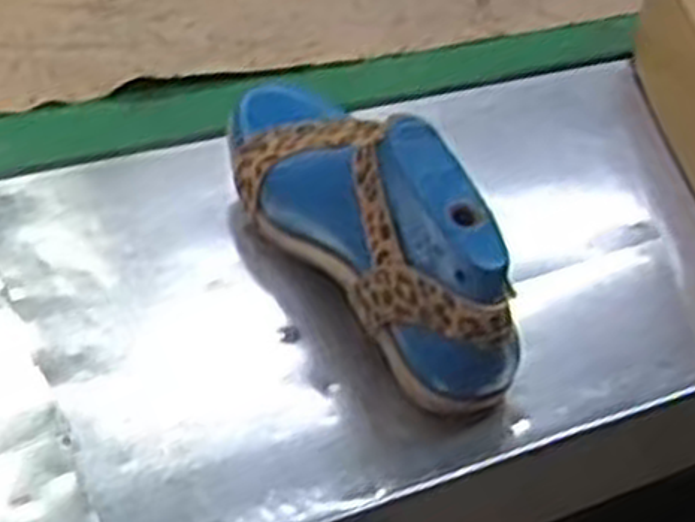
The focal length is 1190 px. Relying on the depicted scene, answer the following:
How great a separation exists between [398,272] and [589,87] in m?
0.325

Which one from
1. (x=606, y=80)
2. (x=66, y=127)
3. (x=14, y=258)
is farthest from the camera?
(x=606, y=80)

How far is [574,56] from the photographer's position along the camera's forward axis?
0.856m

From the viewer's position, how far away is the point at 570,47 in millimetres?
860

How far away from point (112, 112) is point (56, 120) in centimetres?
3.4

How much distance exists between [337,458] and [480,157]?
26.7 centimetres

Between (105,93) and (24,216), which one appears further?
(105,93)

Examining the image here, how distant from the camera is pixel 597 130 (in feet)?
2.467

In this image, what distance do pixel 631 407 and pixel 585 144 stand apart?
231mm

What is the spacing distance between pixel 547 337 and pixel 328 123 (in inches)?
6.71

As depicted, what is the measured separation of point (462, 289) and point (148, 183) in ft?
0.817

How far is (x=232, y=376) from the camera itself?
0.562m

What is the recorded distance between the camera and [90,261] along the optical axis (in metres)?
0.627

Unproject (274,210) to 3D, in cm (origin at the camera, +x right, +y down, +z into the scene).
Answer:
(-3.8, -2.7, 62.7)

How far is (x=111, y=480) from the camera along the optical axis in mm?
505

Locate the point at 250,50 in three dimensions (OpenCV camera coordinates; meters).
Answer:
(-0.066, -0.145, 0.821)

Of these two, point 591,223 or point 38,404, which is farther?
point 591,223

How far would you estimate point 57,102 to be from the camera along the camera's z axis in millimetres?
760

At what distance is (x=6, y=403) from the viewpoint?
53.6 centimetres

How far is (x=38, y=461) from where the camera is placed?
0.513 m

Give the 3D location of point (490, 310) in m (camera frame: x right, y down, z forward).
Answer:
(0.061, 0.021, 0.499)

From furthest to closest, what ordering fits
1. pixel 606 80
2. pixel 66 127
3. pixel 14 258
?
1. pixel 606 80
2. pixel 66 127
3. pixel 14 258

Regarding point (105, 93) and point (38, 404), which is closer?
point (38, 404)
